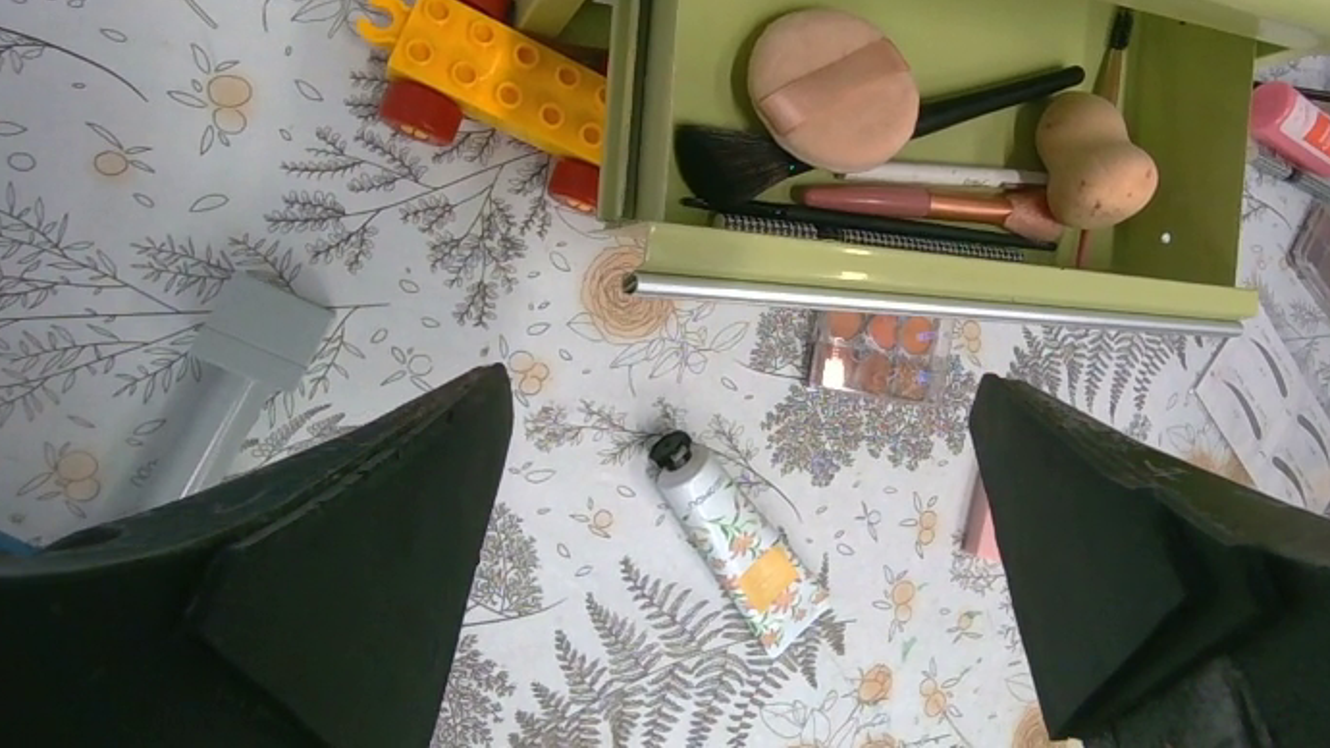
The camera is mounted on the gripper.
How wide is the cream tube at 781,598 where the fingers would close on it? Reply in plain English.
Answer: Measured across, the cream tube at 781,598 comes to 28mm.
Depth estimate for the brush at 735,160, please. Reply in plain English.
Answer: From where the picture was taken, the brush at 735,160 is about 261mm away.
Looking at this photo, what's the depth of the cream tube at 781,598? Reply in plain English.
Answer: Seen from the camera, the cream tube at 781,598 lies at a depth of 361mm.
